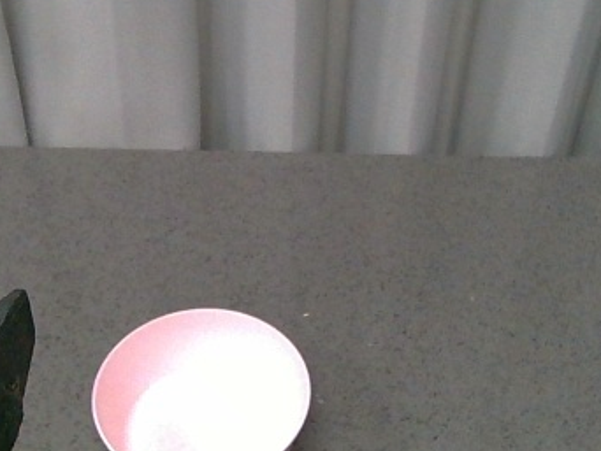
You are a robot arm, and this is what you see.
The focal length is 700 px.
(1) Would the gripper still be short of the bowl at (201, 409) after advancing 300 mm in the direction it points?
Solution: no
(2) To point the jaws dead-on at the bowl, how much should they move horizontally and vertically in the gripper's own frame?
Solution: left: 38 mm, down: 284 mm
